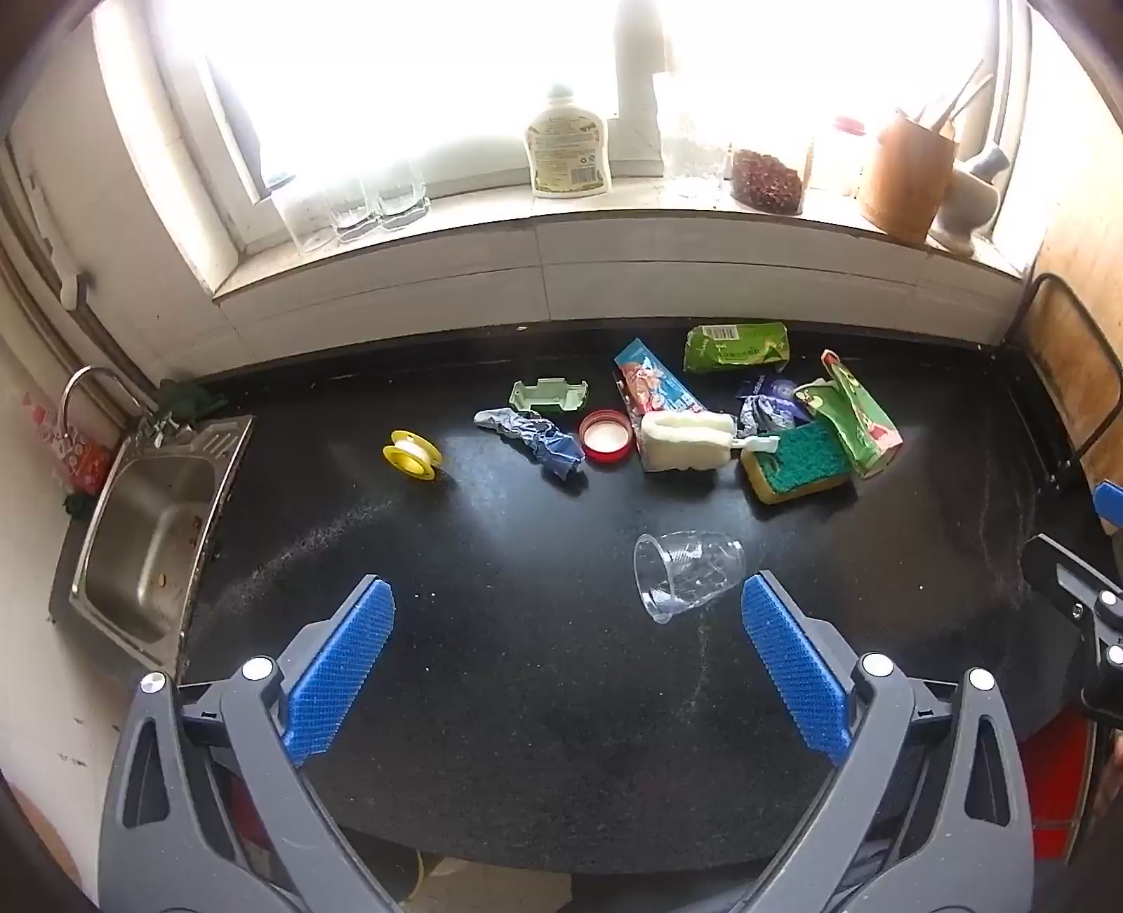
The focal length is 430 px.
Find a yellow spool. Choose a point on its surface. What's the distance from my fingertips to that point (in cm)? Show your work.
Where the fingertips would meet: at (563, 571), depth ~ 13.1 cm
Yellow spool: at (411, 454), depth ~ 38.0 cm
Ahead = object depth - fingertip depth = 38.0 - 13.1 = 24.9 cm
Right of the fingertips ~ -14.0 cm
Down from the fingertips ~ -3.8 cm
Total distance = sqrt(ahead**2 + right**2 + down**2) = sqrt(24.9**2 + (-14.0)**2 + (-3.8)**2) = 28.8 cm
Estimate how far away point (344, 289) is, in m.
0.43
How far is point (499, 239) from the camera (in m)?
0.38
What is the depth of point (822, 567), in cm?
32.7
